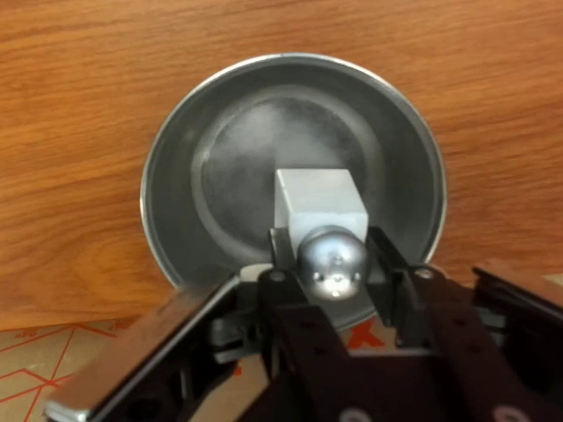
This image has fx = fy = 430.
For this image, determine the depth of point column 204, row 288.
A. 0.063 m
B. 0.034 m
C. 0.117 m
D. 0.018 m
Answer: C.
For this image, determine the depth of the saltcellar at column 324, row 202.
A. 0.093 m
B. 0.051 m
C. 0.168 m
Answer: C.
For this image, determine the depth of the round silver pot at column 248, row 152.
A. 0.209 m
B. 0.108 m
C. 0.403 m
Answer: A.
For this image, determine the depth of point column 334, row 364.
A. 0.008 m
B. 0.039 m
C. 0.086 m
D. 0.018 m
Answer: C.
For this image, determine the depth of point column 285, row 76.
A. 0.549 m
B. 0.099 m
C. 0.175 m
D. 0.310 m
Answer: C.
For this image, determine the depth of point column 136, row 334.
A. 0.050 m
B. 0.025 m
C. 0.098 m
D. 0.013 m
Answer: C.
